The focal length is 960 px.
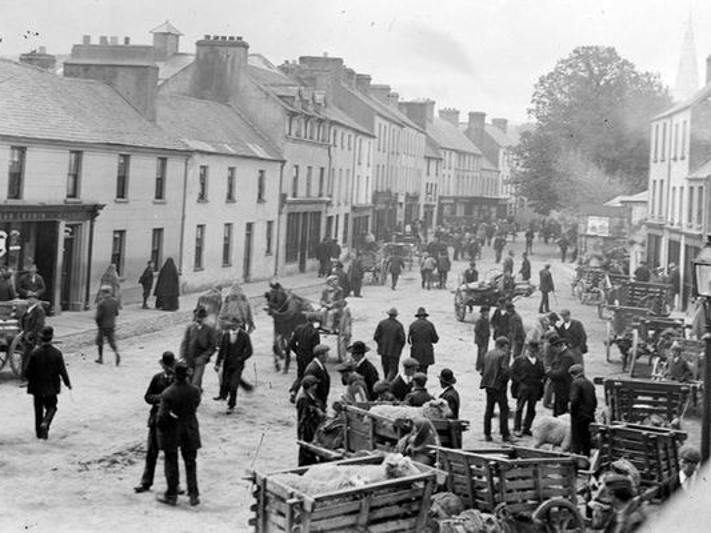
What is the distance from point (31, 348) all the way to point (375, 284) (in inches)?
922

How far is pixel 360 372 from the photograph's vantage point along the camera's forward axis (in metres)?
13.9

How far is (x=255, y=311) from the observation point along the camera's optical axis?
29616mm

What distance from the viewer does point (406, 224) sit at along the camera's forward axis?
237 feet

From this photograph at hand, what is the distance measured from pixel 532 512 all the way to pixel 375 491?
2018 mm

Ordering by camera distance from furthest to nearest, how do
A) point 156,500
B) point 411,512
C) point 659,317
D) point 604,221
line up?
point 604,221 → point 659,317 → point 156,500 → point 411,512

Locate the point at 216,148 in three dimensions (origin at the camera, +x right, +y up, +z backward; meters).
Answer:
(-5.03, 4.28, -34.64)

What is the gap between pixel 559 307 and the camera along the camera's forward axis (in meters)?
33.8

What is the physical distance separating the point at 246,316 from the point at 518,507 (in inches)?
428

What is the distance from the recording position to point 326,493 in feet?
25.9

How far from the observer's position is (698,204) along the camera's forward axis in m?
31.8

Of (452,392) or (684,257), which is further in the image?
(684,257)

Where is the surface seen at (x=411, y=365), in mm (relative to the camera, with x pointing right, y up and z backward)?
(770, -1366, -13131)

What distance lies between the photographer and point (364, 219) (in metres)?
59.0

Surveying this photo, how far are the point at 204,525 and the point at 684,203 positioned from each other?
27.6 m

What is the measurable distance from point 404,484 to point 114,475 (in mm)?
5032

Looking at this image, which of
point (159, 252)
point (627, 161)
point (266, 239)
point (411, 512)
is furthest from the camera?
point (627, 161)

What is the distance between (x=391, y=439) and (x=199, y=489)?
2.57m

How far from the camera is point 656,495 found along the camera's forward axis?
35.6ft

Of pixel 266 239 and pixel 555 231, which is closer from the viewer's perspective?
pixel 266 239

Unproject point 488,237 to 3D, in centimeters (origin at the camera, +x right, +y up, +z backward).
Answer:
(937, 202, -6711)

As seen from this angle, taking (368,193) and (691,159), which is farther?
(368,193)

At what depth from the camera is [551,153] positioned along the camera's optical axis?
2361 inches
